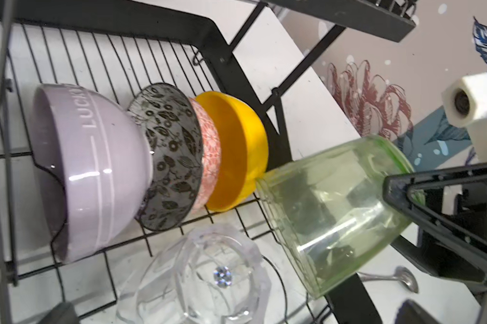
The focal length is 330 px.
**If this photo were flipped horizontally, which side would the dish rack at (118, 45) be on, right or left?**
right

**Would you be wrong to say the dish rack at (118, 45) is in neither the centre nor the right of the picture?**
no

